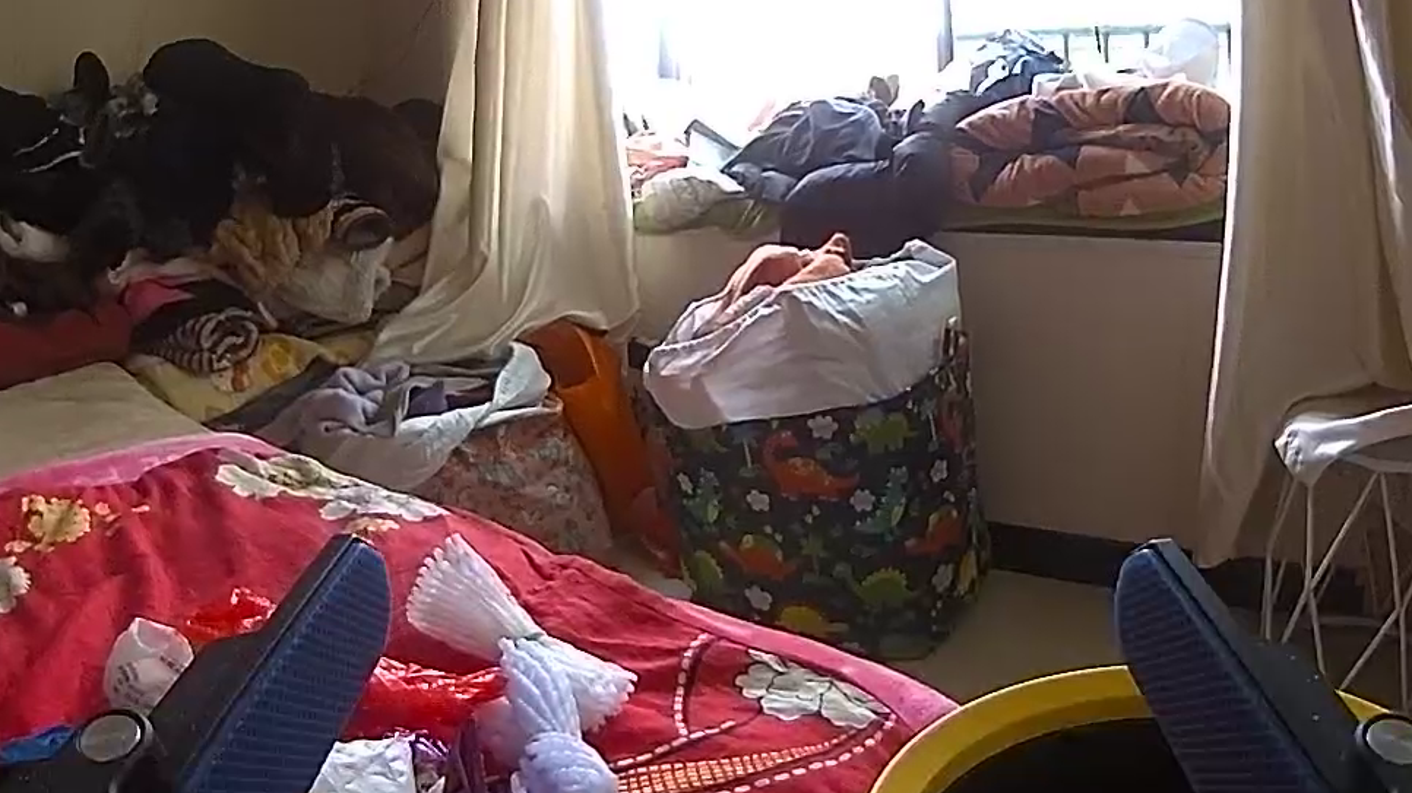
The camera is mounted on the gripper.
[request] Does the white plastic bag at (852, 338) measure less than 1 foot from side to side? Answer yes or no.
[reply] Yes
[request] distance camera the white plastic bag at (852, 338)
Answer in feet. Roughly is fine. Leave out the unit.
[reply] 4
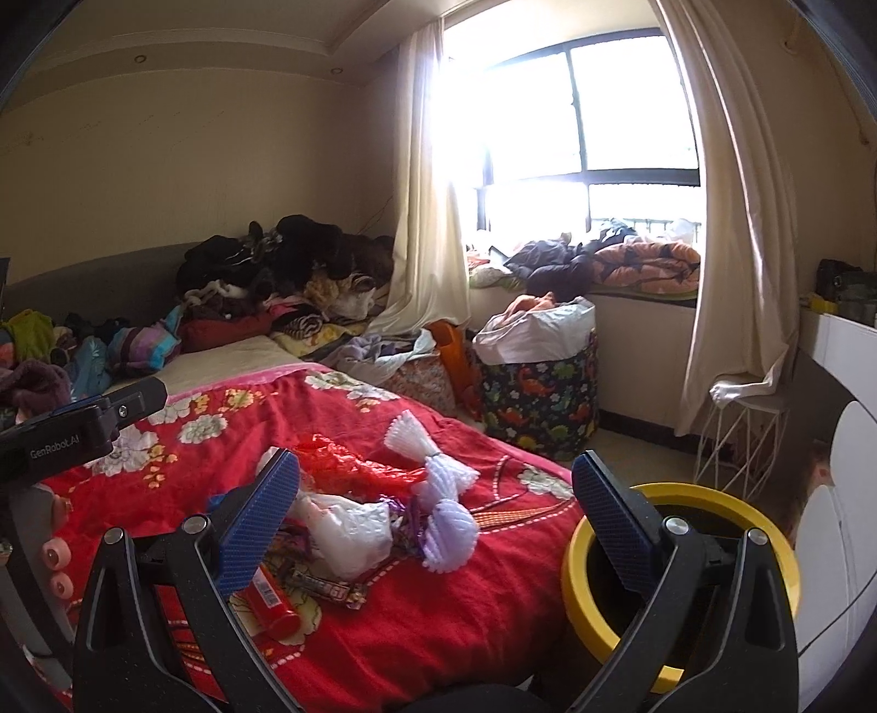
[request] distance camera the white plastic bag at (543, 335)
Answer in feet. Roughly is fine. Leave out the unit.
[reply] 4
